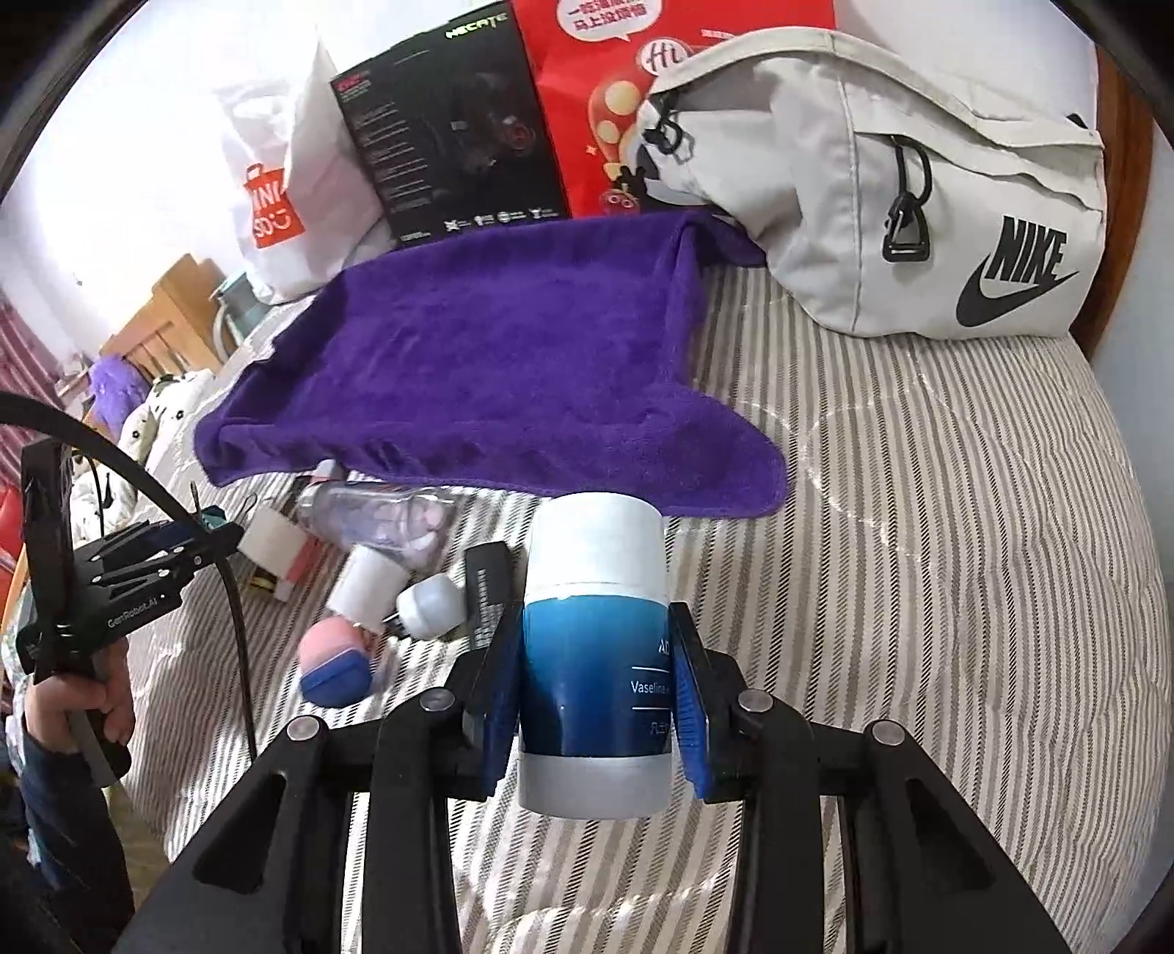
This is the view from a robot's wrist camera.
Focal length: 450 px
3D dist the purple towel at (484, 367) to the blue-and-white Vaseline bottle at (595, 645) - 21 centimetres
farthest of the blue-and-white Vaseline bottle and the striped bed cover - The striped bed cover
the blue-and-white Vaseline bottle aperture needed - 3 centimetres
